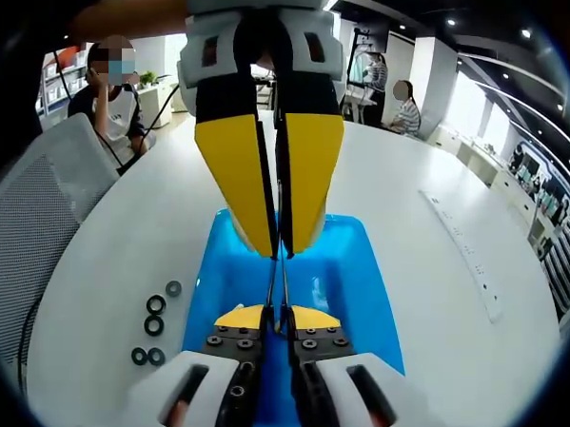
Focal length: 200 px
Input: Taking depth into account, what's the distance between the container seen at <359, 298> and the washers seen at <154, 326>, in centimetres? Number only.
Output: 16.7
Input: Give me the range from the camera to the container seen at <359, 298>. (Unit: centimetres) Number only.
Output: 13.9
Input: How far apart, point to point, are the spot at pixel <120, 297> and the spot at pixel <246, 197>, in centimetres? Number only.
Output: 17.6
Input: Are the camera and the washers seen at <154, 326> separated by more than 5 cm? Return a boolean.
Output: true
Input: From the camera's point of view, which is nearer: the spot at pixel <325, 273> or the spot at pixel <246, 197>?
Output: spot at pixel <246, 197>
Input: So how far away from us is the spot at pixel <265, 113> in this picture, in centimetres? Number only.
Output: 60.7
